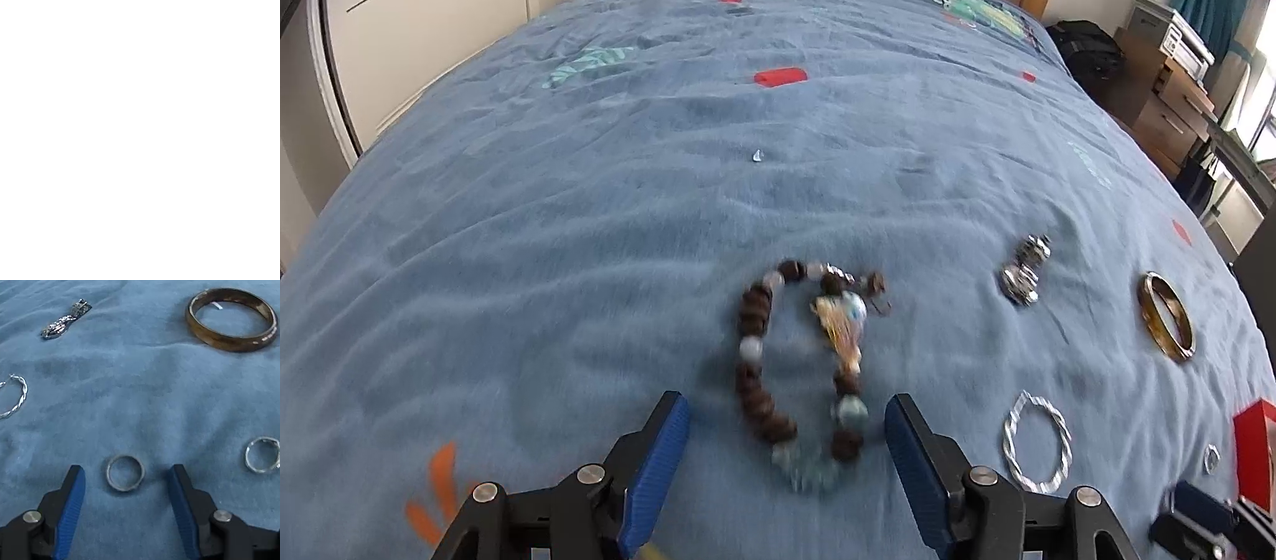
depth to the spot at pixel (x=79, y=326) - 20 centimetres
distance camera to the spot at pixel (x=143, y=465) - 12 centimetres
the spot at pixel (x=278, y=348)-the spot at pixel (x=123, y=310) closer to camera - the spot at pixel (x=278, y=348)
